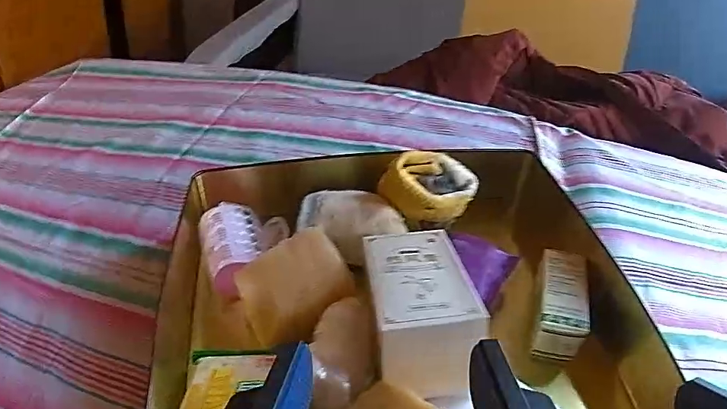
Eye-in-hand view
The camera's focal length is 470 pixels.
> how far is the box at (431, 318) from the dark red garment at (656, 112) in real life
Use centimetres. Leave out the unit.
56.5
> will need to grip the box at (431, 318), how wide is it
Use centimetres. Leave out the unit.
5.2
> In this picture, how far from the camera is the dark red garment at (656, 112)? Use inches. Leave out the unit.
23.1
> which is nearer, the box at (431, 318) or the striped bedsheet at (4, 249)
box
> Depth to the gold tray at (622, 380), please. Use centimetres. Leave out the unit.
26.9
